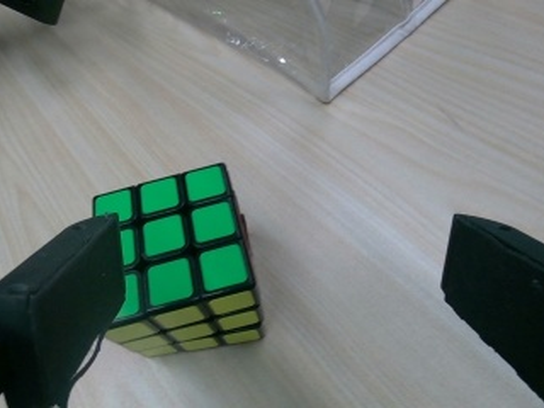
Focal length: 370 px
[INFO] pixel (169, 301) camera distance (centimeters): 12.0
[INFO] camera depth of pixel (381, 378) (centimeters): 15.4
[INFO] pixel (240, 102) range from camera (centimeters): 25.2
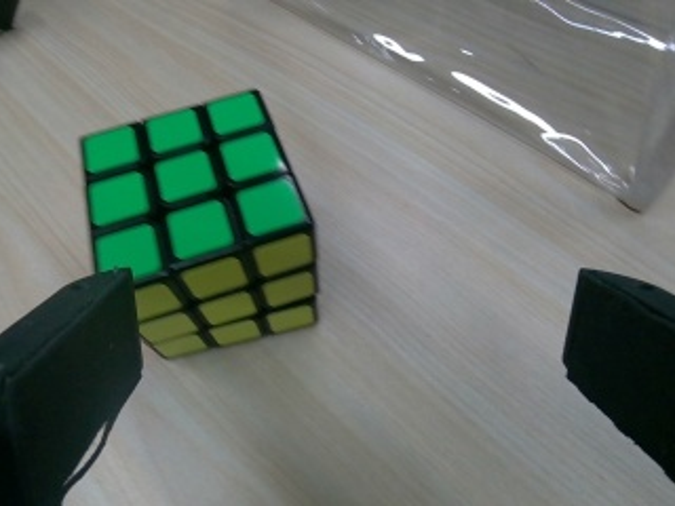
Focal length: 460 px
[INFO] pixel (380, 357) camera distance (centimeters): 15.5
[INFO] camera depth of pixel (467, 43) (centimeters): 23.7
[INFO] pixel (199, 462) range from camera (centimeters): 13.8
